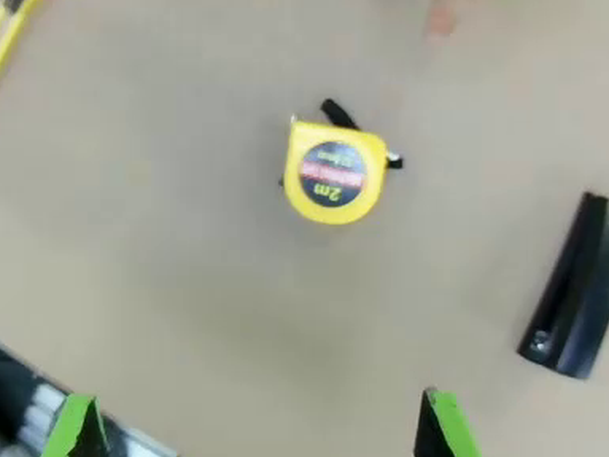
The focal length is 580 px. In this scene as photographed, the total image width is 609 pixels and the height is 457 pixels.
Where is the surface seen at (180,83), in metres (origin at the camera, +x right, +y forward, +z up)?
(-0.078, 0.356, 0.093)

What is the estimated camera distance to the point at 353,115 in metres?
0.357

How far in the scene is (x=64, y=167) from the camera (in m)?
0.362

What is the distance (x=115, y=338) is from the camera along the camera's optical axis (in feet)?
1.235

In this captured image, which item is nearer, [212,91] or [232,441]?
[212,91]

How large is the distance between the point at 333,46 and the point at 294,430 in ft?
0.841

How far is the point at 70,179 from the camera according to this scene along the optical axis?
36.3 centimetres

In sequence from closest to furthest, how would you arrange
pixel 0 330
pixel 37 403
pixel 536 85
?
pixel 536 85, pixel 0 330, pixel 37 403

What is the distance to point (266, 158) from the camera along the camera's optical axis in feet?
1.184

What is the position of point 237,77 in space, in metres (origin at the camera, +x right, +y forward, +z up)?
(-0.041, 0.355, 0.095)

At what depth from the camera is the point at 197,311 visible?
1.225ft

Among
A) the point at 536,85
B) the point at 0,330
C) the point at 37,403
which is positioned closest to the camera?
the point at 536,85

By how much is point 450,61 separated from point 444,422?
0.928 ft

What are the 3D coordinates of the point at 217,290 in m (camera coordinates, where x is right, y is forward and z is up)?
(-0.056, 0.371, -0.040)

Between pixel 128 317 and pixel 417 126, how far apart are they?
22.8 cm

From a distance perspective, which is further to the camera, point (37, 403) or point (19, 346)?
point (37, 403)

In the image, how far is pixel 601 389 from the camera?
1.246ft

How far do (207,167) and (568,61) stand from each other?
0.251 m

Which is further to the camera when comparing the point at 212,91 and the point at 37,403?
the point at 37,403

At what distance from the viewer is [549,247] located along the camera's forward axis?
366 millimetres

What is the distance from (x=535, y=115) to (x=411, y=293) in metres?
0.143

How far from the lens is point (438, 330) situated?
37.4 cm

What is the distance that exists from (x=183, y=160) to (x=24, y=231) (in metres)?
0.125
